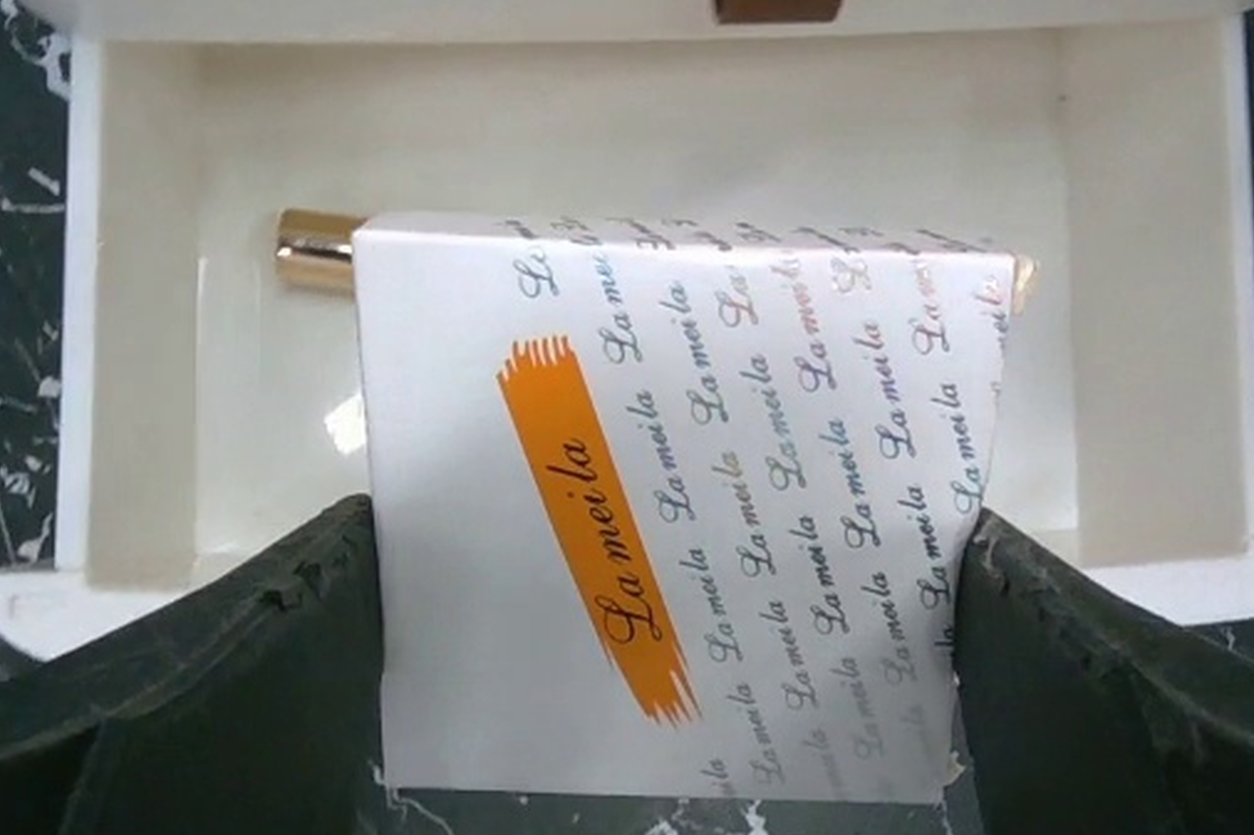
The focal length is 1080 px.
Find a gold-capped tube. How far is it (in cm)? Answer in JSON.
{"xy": [313, 246], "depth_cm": 24.6}
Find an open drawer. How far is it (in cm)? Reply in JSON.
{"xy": [1153, 286], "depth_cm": 26.4}
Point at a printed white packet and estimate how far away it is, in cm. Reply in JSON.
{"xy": [700, 385], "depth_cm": 12.5}
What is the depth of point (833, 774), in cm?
14.3
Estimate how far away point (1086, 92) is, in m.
0.286
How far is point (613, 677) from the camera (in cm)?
14.0
